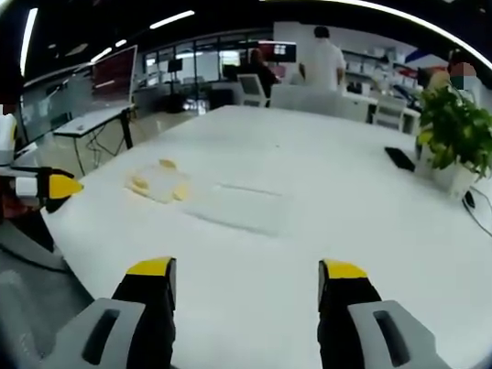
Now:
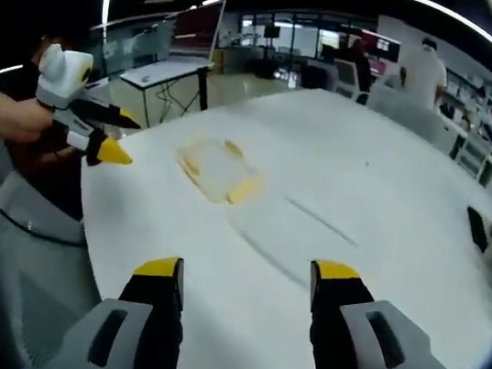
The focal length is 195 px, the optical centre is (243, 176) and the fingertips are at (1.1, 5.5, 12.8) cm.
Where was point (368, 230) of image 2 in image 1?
[298, 187]
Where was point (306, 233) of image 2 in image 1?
[248, 202]
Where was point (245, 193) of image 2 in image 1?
[188, 190]
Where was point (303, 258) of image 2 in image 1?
[253, 218]
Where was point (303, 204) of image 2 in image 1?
[238, 185]
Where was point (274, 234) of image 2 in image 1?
[222, 209]
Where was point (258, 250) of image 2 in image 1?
[214, 221]
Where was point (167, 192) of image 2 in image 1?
[125, 208]
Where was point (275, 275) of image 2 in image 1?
[233, 233]
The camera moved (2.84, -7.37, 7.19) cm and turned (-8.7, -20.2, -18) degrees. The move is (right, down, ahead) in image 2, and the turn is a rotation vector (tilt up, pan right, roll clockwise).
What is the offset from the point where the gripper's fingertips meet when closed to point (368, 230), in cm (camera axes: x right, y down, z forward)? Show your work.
Same point in image 1: (298, 187)
Lens distortion: too large to triangulate
Depth ~ 26.9 cm
Right of the camera ~ 20.9 cm
Down from the camera ~ 9.1 cm
From the fingertips = (right, down, depth) - fingertips = (20.9, 9.1, 26.9) - (1.1, 5.5, 12.8) = (19.8, 3.6, 14.1) cm
If I closed now, would that point be between the fingertips? no
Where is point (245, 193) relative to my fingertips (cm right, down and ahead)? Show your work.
Same point in image 1: (188, 190)
Lens distortion: small
Without the rotation = (188, 190) rotated by (8.7, 20.2, 18) degrees = (260, 154)
Parallax in y = 154 - 193 = -39 px
Pixels from centre = 154 - 176 = -22 px
Depth = (focal length * move down - pixels from centre * move ahead) / parallax = (195 * (-7.37) - (-22) * 7.19) / (-39) = (-1437.15 - (-158.18)) / (-39) = -1278.97 / (-39) = 32.8 cm
Right of the camera = (x - centre x) * depth / focal length = (245 - 243) * 32.8 / 195 = 0.3 cm
Down from the camera = (y - centre y) * depth / focal length = (193 - 176) * 32.8 / 195 = 2.9 cm
From the fingertips = (right, down, depth) - fingertips = (0.3, 2.9, 32.8) - (1.1, 5.5, 12.8) = (-0.8, -2.6, 20.0) cm
If I closed now, would that point be between the fingertips? no
